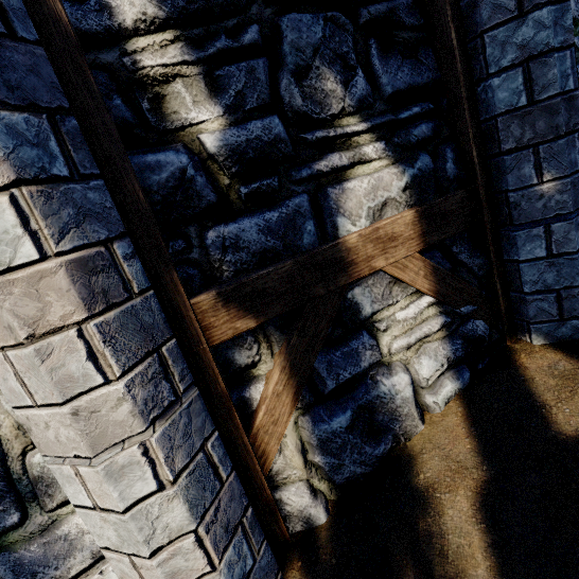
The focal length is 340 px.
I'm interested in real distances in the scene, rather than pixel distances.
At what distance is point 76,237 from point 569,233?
2.81m

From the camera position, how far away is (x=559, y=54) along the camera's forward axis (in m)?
1.94

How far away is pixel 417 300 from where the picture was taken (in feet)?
7.84

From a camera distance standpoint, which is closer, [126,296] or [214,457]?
[126,296]

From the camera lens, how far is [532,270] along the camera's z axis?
2358 mm

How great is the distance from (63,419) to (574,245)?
2.99 meters

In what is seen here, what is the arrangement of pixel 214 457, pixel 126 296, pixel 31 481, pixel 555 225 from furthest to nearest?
1. pixel 555 225
2. pixel 31 481
3. pixel 214 457
4. pixel 126 296

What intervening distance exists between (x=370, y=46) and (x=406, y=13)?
13.4 inches

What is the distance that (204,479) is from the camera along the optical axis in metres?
1.58

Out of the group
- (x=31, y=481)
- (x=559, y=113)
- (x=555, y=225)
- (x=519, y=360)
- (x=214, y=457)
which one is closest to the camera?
(x=214, y=457)

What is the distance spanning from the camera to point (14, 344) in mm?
1202

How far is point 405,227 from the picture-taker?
218 centimetres

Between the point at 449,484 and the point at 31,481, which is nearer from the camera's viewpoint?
the point at 31,481

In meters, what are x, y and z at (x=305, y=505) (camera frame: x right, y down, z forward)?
(0.11, 1.35, 2.15)

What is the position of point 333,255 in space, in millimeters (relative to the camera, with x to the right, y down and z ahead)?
(265, -207, 2015)

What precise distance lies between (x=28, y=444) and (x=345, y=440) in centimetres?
172

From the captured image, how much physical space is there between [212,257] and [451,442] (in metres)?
1.93

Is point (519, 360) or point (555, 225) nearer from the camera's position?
point (555, 225)

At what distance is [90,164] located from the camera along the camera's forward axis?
4.43ft

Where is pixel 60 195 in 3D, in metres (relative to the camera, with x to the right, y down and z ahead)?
(-0.81, -0.34, 1.23)

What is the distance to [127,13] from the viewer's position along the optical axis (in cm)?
167

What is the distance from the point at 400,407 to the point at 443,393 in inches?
15.5

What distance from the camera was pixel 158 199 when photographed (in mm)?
1787
